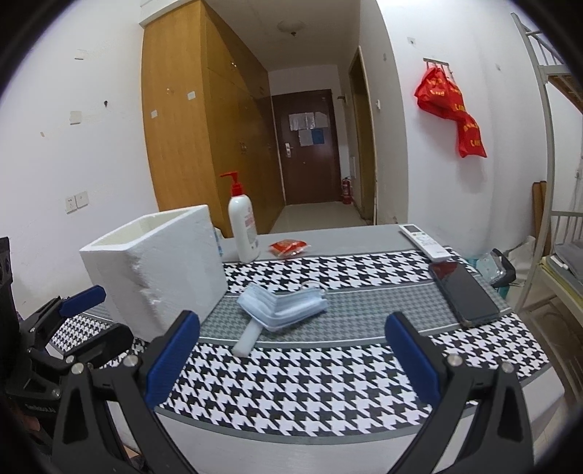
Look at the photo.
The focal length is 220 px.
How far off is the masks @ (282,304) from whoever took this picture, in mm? Close to 274 millimeters.
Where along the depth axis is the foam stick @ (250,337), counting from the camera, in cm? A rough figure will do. Somewhere near 27 centimeters.
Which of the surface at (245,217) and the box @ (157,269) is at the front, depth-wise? The box @ (157,269).
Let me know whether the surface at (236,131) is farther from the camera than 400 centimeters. Nope.
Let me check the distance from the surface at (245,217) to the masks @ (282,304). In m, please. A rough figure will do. It comes to 0.24 meters.
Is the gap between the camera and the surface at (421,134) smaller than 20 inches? Nope.
